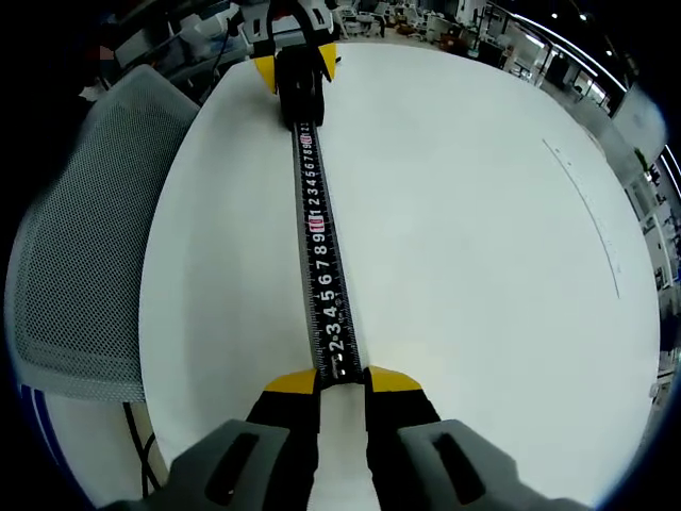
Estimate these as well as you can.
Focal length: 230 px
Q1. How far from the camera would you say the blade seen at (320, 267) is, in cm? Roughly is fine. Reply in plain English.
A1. Along the camera's viewing axis, the blade seen at (320, 267) is 14 centimeters out.

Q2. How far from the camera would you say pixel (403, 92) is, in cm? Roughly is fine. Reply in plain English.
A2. Along the camera's viewing axis, pixel (403, 92) is 24 centimeters out.

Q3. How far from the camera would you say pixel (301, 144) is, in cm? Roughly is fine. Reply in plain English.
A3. Along the camera's viewing axis, pixel (301, 144) is 18 centimeters out.

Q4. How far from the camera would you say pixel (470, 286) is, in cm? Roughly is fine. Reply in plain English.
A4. Along the camera's viewing axis, pixel (470, 286) is 14 centimeters out.

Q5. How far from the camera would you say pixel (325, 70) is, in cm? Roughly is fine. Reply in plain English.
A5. Along the camera's viewing axis, pixel (325, 70) is 18 centimeters out.

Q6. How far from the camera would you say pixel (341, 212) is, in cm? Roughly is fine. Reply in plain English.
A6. Along the camera's viewing axis, pixel (341, 212) is 16 centimeters out.

